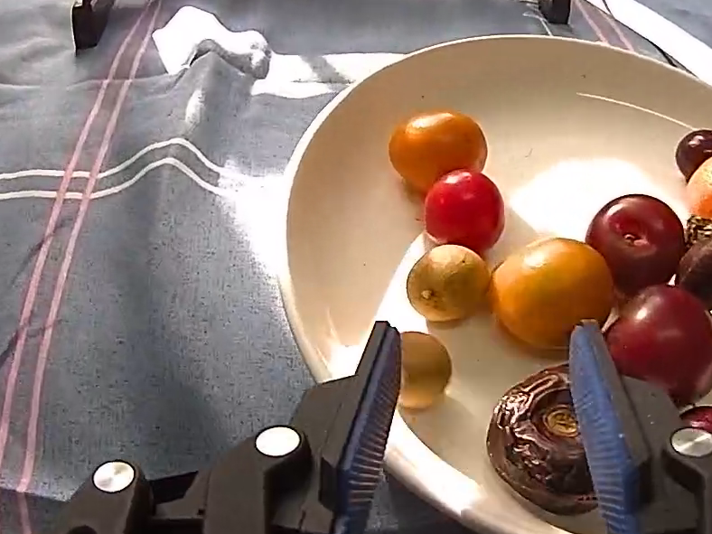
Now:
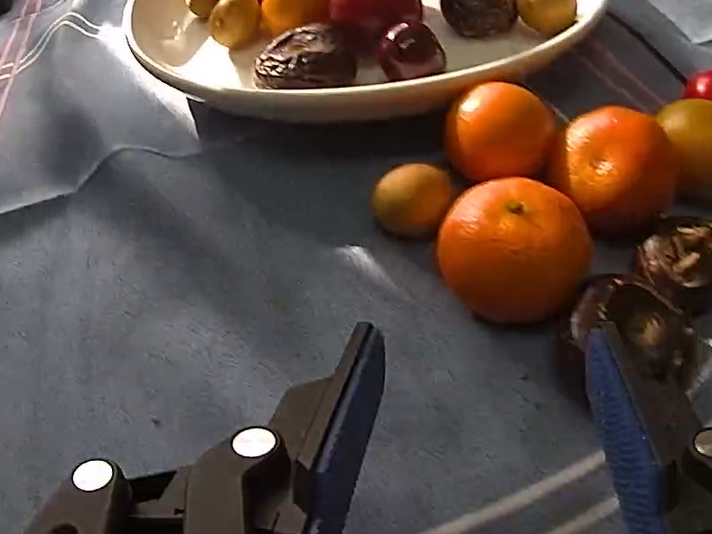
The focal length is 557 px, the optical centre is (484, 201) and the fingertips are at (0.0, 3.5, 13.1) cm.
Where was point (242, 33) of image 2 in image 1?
[458, 312]
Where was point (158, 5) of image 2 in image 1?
[321, 190]
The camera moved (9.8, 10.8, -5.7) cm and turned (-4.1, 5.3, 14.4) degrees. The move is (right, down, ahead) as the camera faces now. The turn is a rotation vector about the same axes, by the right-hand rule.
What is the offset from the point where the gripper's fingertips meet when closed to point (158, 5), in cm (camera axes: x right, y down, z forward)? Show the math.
Match in image 1: (321, 190)
Lens distortion: too large to triangulate
Depth by eye ≈ 25.0 cm
Right of the camera ≈ -17.6 cm
Down from the camera ≈ -10.6 cm
From the fingertips = (right, down, depth) - fingertips = (-17.6, -10.6, 25.0) - (0.0, 3.5, 13.1) = (-17.6, -14.1, 11.9) cm
Would the fingertips close on that exact spot? no
